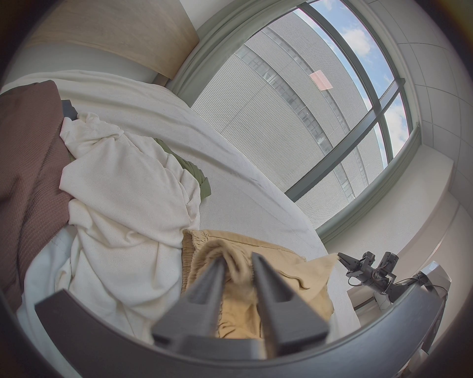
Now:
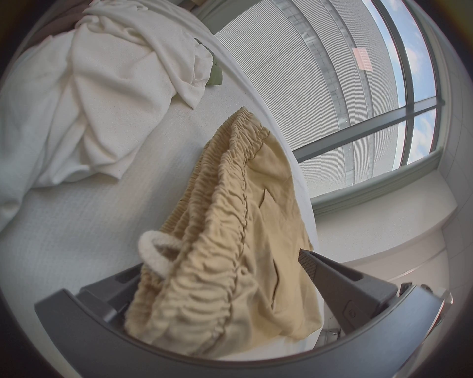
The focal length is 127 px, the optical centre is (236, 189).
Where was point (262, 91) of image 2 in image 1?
[245, 145]
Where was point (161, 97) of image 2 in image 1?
[178, 270]
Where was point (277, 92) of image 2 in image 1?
[259, 143]
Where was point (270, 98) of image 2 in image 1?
[254, 149]
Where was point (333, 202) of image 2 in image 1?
[341, 222]
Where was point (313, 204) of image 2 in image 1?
[320, 233]
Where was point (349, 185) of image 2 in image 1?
[351, 201]
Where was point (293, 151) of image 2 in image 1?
[287, 192]
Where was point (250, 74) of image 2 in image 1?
[231, 133]
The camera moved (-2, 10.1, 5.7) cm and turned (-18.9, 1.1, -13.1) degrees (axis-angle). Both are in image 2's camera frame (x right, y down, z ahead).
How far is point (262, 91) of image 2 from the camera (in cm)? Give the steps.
Match in image 1: (245, 145)
Lens distortion: too large to triangulate
Estimated depth ≈ 88.4 cm
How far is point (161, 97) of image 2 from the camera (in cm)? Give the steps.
Match in image 1: (178, 270)
Lens distortion: too large to triangulate
Estimated depth ≈ 7.7 cm
